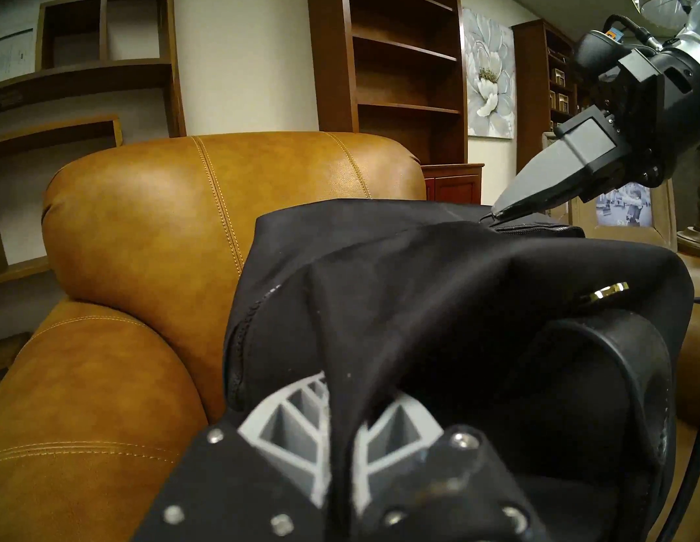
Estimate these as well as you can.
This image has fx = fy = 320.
Q1. Depth estimate for the surface at (314,92), please. Measure in m. No need to be exact. Just the number.
A1. 1.7

Q2. How far is the surface at (427,159) from the surface at (489,26) in m? No need to be exact. Just the number.
A2. 1.4

Q3. Report the depth value at the surface at (427,159). Measure in m. No need to be exact. Just the number.
A3. 2.3

